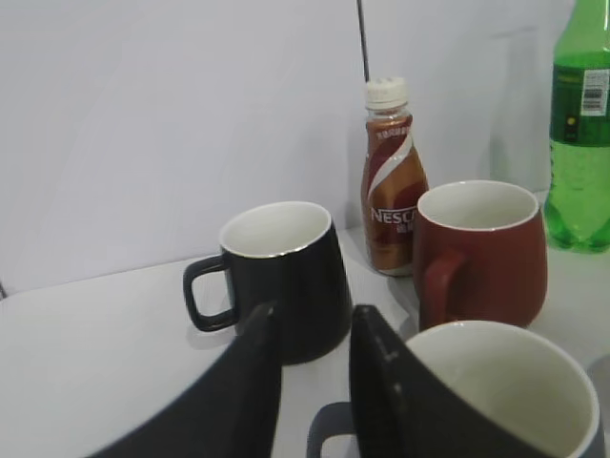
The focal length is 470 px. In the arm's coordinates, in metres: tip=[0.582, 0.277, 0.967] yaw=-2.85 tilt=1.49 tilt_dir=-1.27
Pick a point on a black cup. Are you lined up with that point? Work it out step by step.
Black cup: pixel (496, 392)
Spot straight below the gripper: below the picture
Gap right in the picture ≈ 0.069 m
Gap up in the picture ≈ 0.057 m
Picture right, in the arm's axes = (cos(yaw), sin(yaw)) = (cos(-2.85), sin(-2.85)) = (-0.958, -0.287)
Picture up, in the arm's axes = (-sin(yaw), cos(yaw)) = (0.287, -0.958)
Move = gap right · picture right + gap up · picture up = 0.069 · (-0.958, -0.287) + 0.057 · (0.287, -0.958) = (-0.050, -0.074) m
New position = tip + move = (0.582, 0.277) + (-0.050, -0.074) = (0.532, 0.203) m
Length of the move = √((-0.050)² + (-0.074)²) = 0.089 m
Lined up (within 0.02 m)? 0.089 ≥ 0.02, so no
